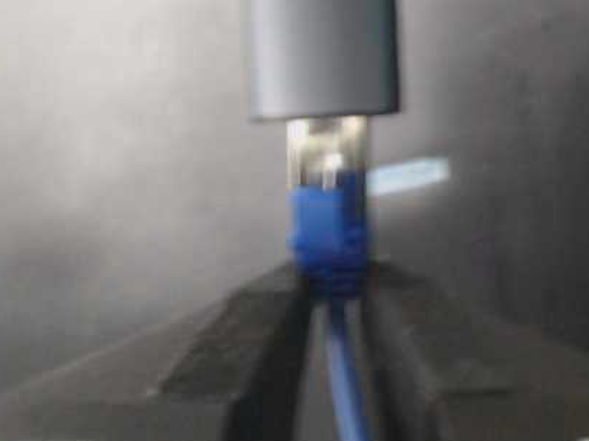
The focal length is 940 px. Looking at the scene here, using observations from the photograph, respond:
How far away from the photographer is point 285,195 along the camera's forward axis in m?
0.226

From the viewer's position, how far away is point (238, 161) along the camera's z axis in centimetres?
23.2

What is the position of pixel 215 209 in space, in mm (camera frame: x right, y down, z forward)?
(-19, -3, 229)

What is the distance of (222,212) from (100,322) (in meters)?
0.039

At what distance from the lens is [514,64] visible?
0.222 meters

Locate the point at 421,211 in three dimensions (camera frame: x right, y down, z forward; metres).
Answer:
(0.029, -0.002, 0.216)

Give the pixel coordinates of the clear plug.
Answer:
(330, 158)

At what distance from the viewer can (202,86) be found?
24.0 centimetres

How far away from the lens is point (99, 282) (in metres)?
0.231

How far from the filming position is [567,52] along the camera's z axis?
0.719 ft

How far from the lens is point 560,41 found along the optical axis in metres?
0.221

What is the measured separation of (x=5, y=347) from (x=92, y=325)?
0.075 feet

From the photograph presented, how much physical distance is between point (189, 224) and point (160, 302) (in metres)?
0.020

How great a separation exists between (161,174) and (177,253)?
0.021 meters

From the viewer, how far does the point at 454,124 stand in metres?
0.221
